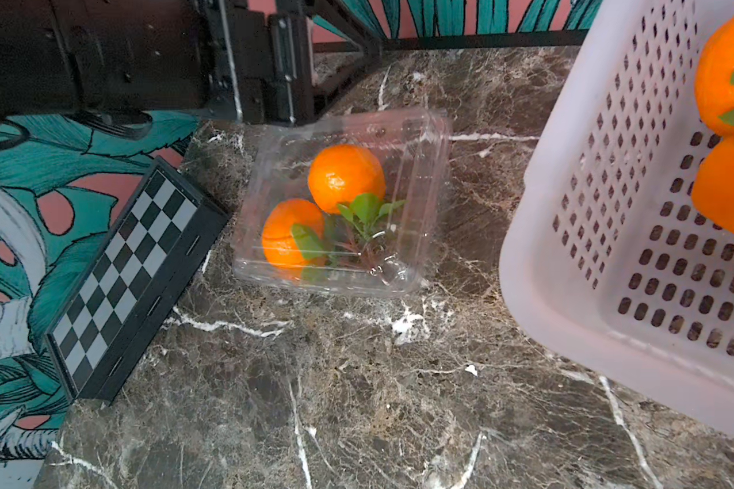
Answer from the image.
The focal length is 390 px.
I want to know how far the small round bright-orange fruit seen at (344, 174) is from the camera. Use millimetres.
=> Close to 295mm.
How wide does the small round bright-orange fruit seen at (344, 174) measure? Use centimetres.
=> Close to 5.8cm.
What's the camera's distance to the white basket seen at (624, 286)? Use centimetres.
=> 24.2cm from the camera.
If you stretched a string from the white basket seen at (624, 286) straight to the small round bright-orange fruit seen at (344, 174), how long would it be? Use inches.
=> They're about 8.2in apart.
